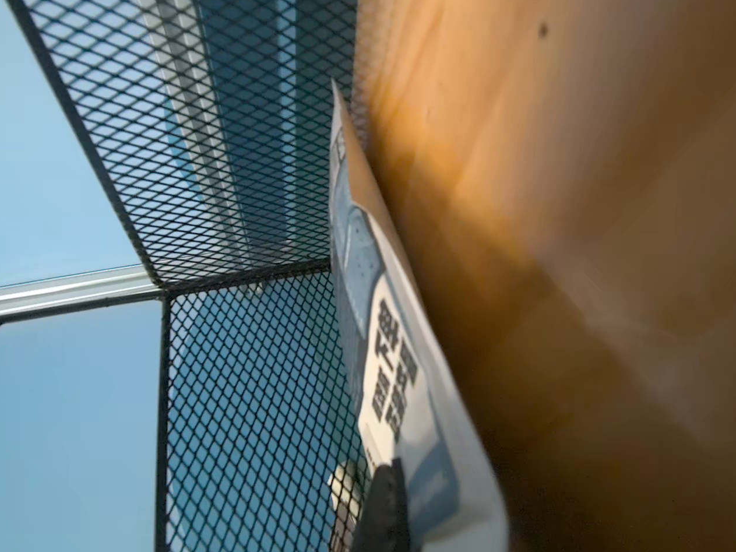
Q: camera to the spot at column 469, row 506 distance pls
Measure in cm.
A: roughly 6.3 cm
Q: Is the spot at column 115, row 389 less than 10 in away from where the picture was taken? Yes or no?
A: no
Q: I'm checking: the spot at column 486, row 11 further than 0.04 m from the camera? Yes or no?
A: yes
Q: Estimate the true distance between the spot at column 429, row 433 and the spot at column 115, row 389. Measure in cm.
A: roughly 59.3 cm
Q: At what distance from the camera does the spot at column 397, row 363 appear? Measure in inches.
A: roughly 3.5 in
